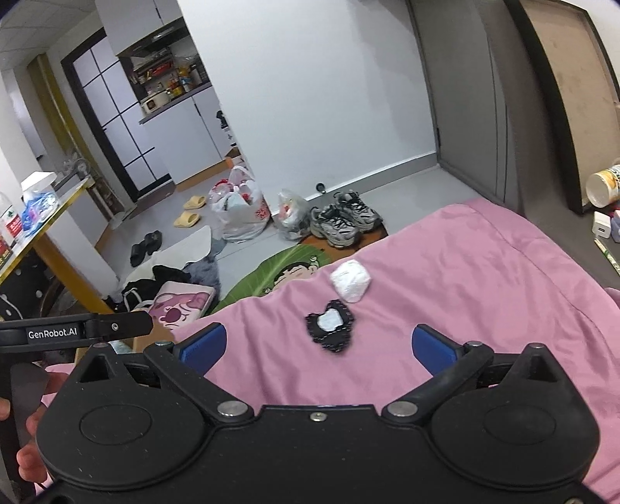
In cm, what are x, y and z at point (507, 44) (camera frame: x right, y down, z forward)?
(29.9, -33.7, 29.3)

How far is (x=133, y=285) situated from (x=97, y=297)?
29.4 centimetres

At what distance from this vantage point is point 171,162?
215.4cm

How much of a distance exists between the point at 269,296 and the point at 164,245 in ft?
5.221

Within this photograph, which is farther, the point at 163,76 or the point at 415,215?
the point at 163,76

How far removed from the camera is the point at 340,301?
1.165 feet

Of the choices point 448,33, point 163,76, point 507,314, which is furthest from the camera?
point 163,76

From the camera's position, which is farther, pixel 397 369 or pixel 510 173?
pixel 510 173

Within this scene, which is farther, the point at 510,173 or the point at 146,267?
the point at 146,267

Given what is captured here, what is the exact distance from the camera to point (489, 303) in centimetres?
28.0

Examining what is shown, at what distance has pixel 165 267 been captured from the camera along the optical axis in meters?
1.295

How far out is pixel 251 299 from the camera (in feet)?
1.373

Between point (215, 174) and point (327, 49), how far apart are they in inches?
63.76

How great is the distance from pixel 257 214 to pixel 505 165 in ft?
3.633

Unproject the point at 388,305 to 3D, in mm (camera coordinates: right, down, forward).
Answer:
(82, 58, 333)

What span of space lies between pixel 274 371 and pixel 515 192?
1.079 m

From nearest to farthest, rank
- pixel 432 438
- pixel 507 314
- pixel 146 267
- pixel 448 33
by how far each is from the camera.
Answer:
pixel 432 438
pixel 507 314
pixel 448 33
pixel 146 267

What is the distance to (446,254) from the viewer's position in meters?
0.355

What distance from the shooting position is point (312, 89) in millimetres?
1067

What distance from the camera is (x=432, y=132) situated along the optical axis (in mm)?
1298

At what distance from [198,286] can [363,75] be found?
3.737 ft

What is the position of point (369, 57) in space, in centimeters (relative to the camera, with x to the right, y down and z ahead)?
(21.8, -85.4, 101.9)

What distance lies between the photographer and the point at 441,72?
992mm
